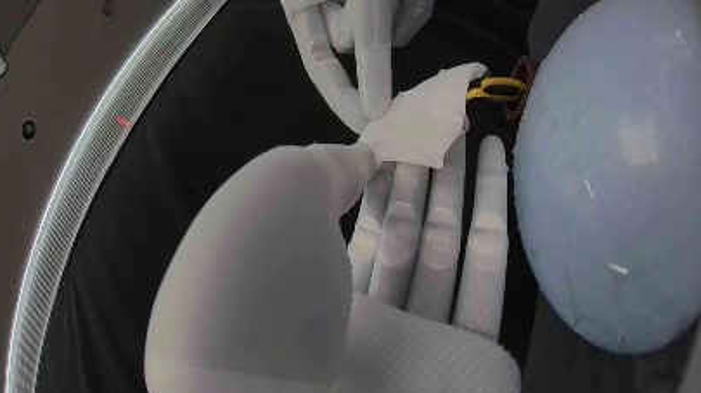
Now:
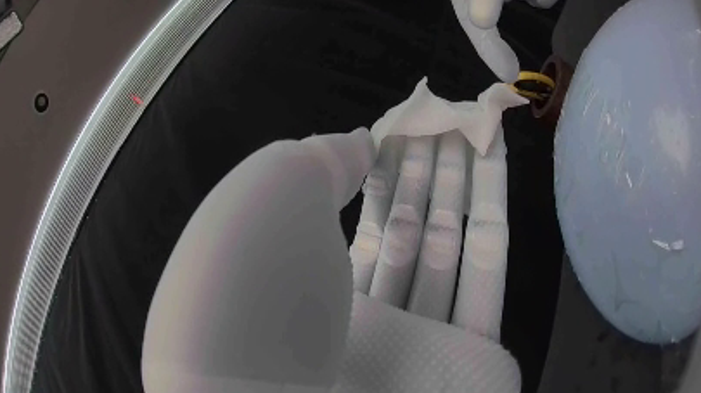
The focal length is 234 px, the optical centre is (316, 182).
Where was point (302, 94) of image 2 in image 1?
[283, 107]
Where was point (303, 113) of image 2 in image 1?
[285, 126]
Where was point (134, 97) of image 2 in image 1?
[120, 118]
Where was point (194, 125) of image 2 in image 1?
[180, 143]
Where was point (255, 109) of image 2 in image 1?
[238, 125]
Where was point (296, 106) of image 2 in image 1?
[278, 119]
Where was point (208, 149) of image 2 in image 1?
[194, 167]
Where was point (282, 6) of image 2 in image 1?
[263, 19]
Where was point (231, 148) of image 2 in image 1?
[215, 164]
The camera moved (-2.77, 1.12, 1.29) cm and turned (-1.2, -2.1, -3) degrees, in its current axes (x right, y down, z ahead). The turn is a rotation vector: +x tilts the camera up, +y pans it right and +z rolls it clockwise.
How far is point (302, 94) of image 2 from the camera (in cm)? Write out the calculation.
Same point in image 1: (283, 107)
Lens distortion: too large to triangulate
Depth by eye ≈ 86.3 cm
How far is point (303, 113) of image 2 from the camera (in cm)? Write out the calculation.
Same point in image 1: (285, 126)
Lens distortion: too large to triangulate
Depth by eye ≈ 83.1 cm
